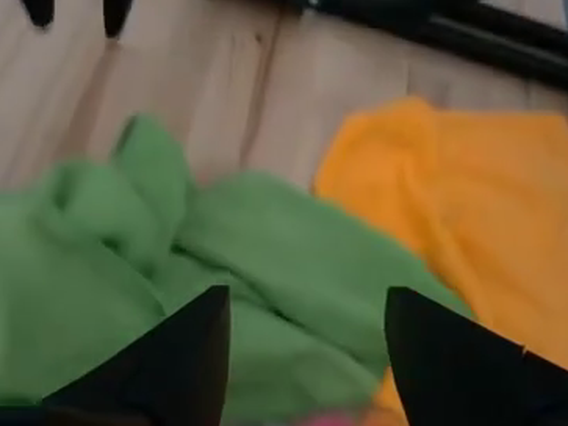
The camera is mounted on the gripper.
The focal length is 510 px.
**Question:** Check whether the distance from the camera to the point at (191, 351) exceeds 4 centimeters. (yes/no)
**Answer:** yes

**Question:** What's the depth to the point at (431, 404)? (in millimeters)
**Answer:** 84 millimeters

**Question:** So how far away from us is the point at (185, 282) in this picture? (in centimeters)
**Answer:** 31.8 centimeters

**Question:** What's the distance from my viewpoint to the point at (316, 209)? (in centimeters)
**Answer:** 40.0 centimeters

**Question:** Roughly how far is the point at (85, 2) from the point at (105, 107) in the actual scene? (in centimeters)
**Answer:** 12.0 centimeters

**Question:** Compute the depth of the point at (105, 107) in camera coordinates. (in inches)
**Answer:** 16.2 inches

